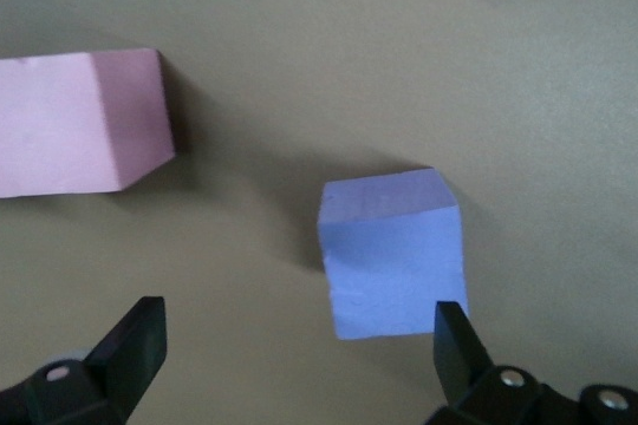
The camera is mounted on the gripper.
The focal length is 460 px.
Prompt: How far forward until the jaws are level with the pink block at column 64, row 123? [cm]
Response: 3.1

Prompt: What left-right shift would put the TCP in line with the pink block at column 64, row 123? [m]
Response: left: 0.100

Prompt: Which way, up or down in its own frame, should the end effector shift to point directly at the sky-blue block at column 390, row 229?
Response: up

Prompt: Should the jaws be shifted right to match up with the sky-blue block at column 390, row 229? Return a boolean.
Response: true

